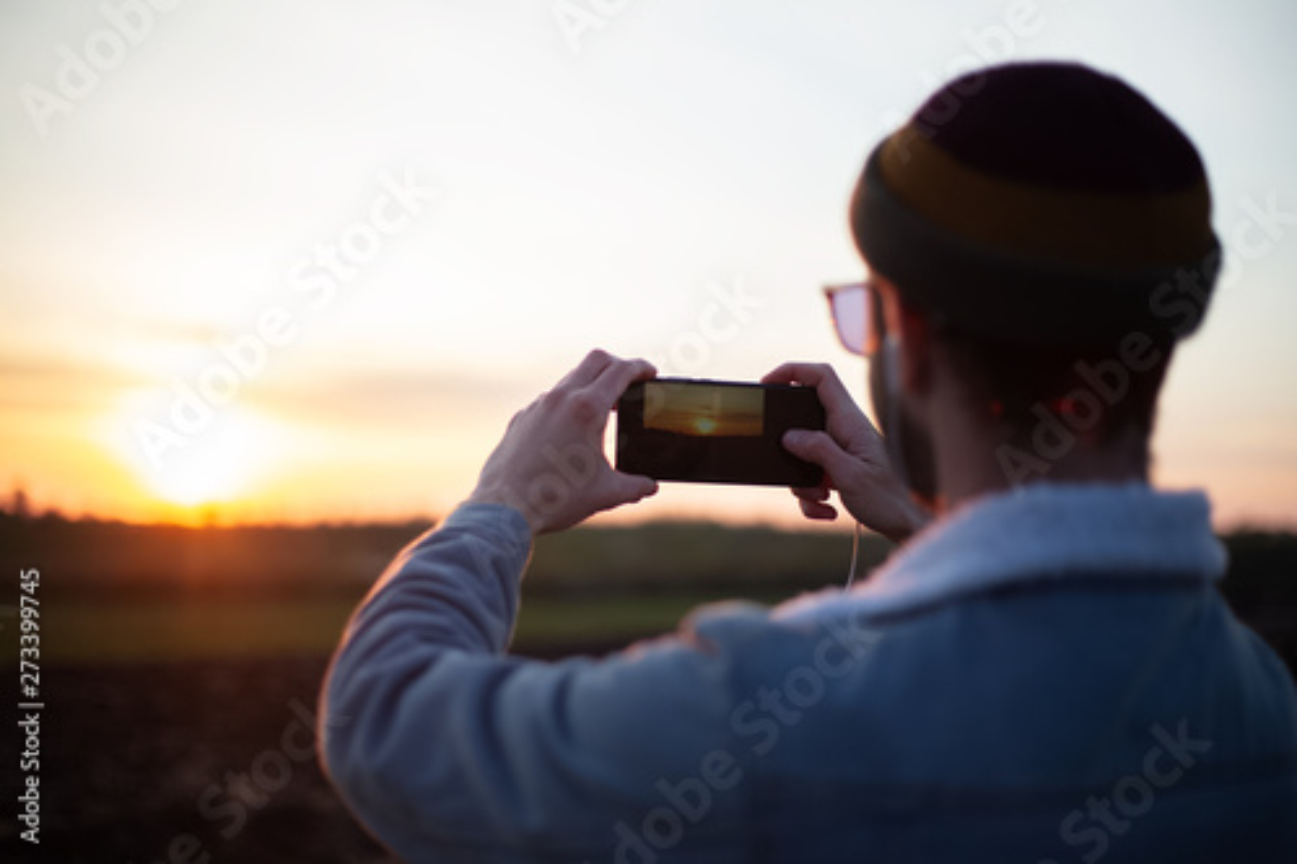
Looking at the smartphone and the knit beanie hat, what sits nearer the lens is the knit beanie hat.
Measured from the camera, the spot at pixel [743, 470] is 130.3 cm away.
Seen from the camera, the spot at pixel [896, 185] lies at a depth of 85.5 cm.
The spot at pixel [916, 356] has a depth from the camera of 86.6 cm.
The picture puts the spot at pixel [1147, 649] at a depth of 79.7 cm.
The knit beanie hat at [1041, 211] lies at a distance from the smartphone at [717, 432] of about 52.1 cm.
